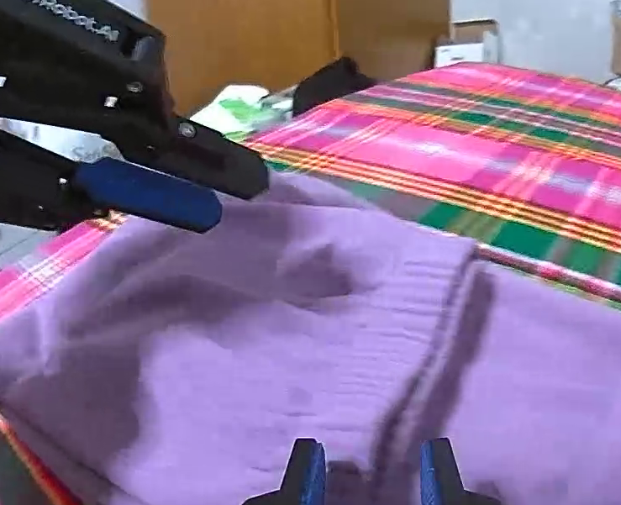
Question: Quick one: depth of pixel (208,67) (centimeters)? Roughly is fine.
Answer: It's roughly 150 cm from the lens.

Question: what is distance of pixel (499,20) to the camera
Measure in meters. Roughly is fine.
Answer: The camera is 1.41 m from pixel (499,20).

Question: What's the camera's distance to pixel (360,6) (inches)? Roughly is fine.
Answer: Close to 47 in.

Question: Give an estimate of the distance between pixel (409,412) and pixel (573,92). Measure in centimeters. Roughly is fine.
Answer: About 58 cm, straight-line.

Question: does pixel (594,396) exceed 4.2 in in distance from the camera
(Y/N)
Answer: Y.

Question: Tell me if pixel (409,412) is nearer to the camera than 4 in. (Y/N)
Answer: N.

